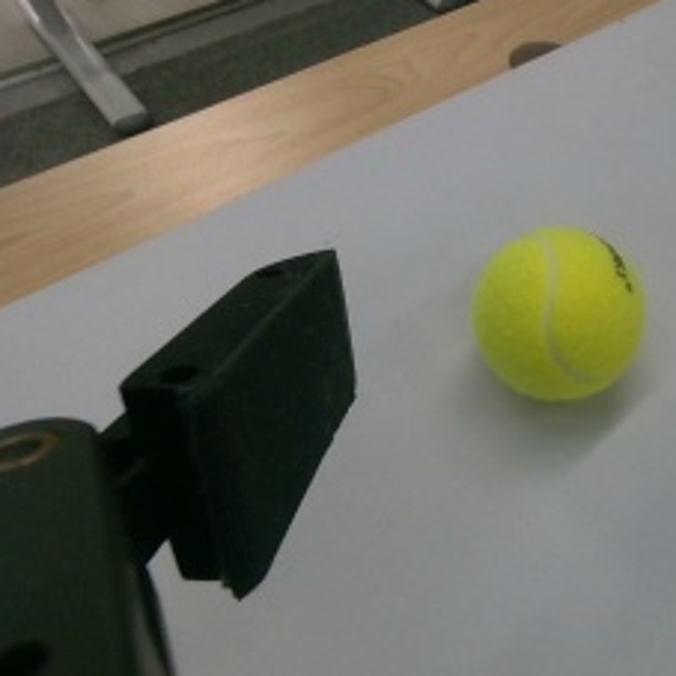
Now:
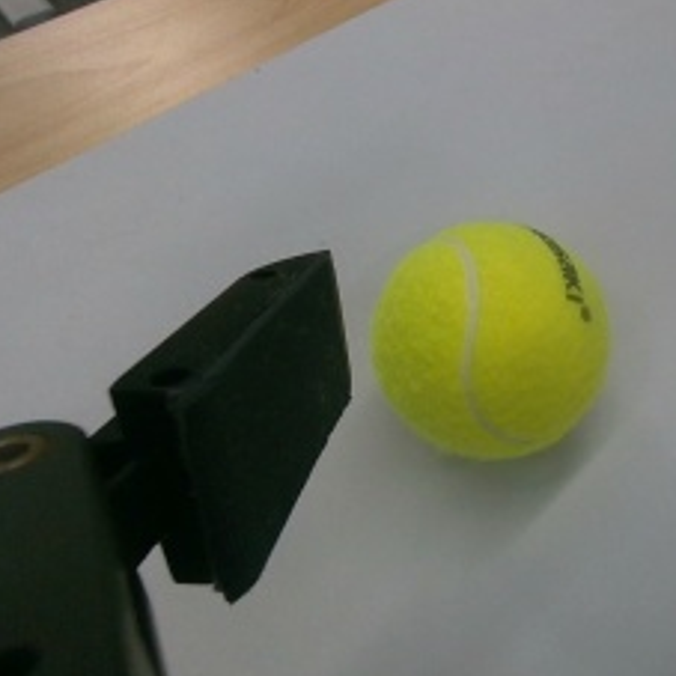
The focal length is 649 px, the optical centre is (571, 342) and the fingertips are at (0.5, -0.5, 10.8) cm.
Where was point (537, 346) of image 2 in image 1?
[597, 303]
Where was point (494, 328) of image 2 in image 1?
[567, 289]
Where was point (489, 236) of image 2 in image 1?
[563, 232]
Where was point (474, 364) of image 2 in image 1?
[553, 314]
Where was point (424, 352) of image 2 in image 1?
[517, 306]
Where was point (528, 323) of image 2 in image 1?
[591, 286]
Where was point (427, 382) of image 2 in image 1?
[518, 328]
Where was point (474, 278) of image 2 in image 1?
[553, 256]
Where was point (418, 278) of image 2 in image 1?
[512, 258]
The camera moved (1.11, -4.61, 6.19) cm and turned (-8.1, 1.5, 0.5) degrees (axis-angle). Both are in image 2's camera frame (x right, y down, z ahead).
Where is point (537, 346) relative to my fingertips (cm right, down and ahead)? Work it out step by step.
In image 1: (597, 303)
Lens distortion: small
Corrected for the turn = (597, 303) rotated by (8.1, -1.5, -0.5) degrees = (580, 209)
Shift in y = 209 - 346 = -137 px
Pixels from centre = 209 - 342 = -133 px
Depth = (focal length * move down - pixels from centre * move ahead) / shift = (649 * (-4.61) - (-133) * 6.19) / (-137) = (-2991.89 - (-823.27)) / (-137) = -2168.62 / (-137) = 15.8 cm
Right of the camera = (x - centre x) * depth / focal length = (537 - 571) * 15.8 / 649 = -0.8 cm
Down from the camera = (y - centre y) * depth / focal length = (346 - 342) * 15.8 / 649 = 0.1 cm
Offset = (right, down, depth) - fingertips = (-0.8, 0.1, 15.8) - (0.5, -0.5, 10.8) = (-1.3, 0.6, 5.0) cm
If I closed now, would that point be between the fingertips? no
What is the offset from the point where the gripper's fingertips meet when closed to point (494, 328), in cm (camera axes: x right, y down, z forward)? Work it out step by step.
In image 1: (567, 289)
Lens distortion: small
Corrected for the turn = (567, 289) rotated by (8.1, -1.5, -0.5) degrees = (549, 195)
Shift in y = 195 - 328 = -133 px
Pixels from centre = 195 - 342 = -147 px
Depth = (focal length * move down - pixels from centre * move ahead) / shift = (649 * (-4.61) - (-147) * 6.19) / (-133) = (-2991.89 - (-909.93)) / (-133) = -2081.96 / (-133) = 15.7 cm
Right of the camera = (x - centre x) * depth / focal length = (494 - 571) * 15.7 / 649 = -1.9 cm
Down from the camera = (y - centre y) * depth / focal length = (328 - 342) * 15.7 / 649 = -0.3 cm
Offset = (right, down, depth) - fingertips = (-1.9, -0.3, 15.7) - (0.5, -0.5, 10.8) = (-2.4, 0.2, 4.9) cm
If I closed now, would that point be between the fingertips? no
